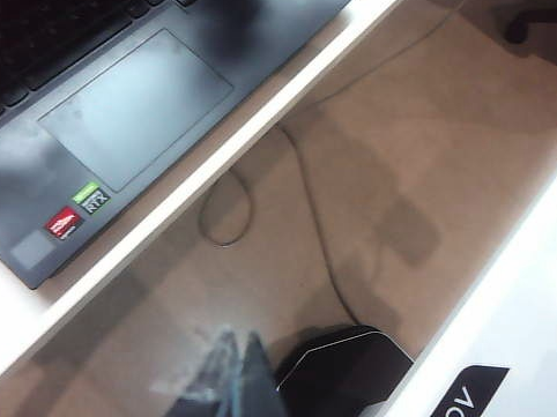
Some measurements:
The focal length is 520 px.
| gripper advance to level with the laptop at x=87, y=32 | 32.4 cm |
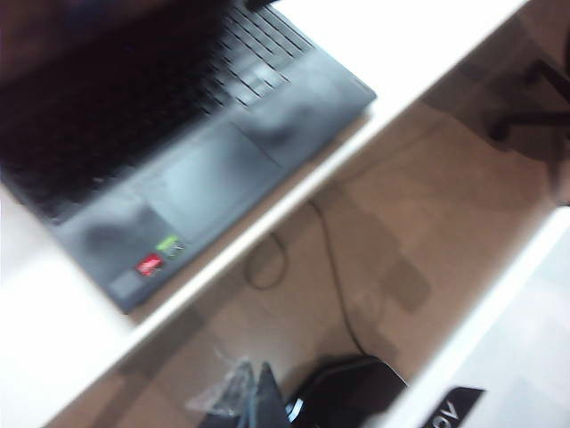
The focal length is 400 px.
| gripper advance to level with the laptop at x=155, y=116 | 34.2 cm |
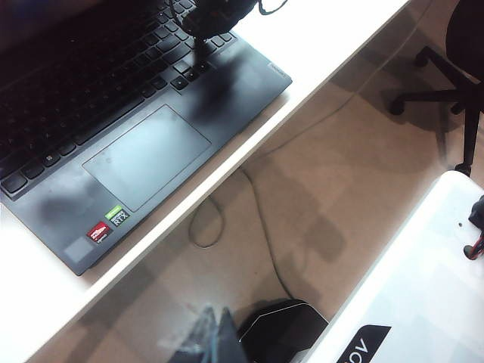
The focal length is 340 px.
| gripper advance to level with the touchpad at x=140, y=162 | 27.4 cm |
